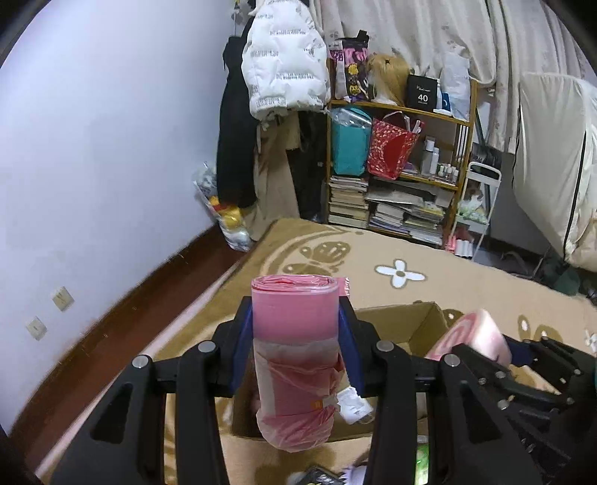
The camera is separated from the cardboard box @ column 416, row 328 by 28.6 cm.
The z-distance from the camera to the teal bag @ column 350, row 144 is 94.3 cm.
